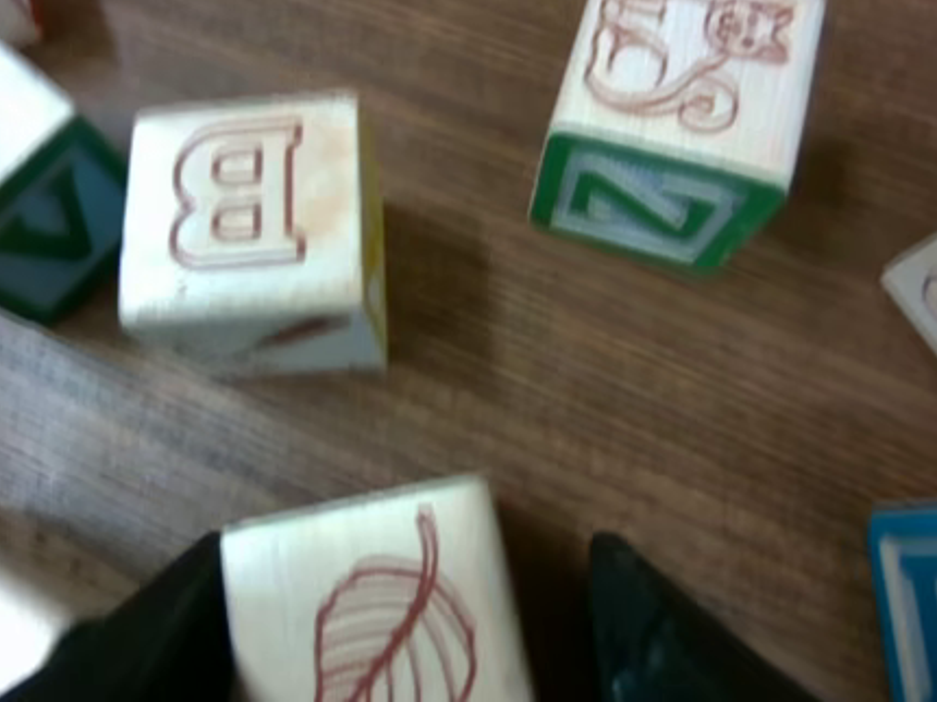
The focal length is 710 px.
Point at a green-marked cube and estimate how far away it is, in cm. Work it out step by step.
Position in the image: (672, 147)
Opposite edges: (567, 77), (800, 135)
Size in pixels = √((800 − 567)² + (135 − 77)²) = 240 px
Real size ≈ 2.9 cm
Depth = focal length × real size / size in pixels = 710 × 2.9 / 240 = 8.6 cm
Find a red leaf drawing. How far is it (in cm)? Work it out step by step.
Position in the image: (397, 628)
Opposite edges: (321, 604), (463, 604)
Size in pixels = 463 − 321 = 142 px
Real size ≈ 1.4 cm
Depth = focal length × real size / size in pixels = 710 × 1.4 / 142 = 7.0 cm
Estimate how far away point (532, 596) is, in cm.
9.9
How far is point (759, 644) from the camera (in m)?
0.095
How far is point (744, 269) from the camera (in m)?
0.112
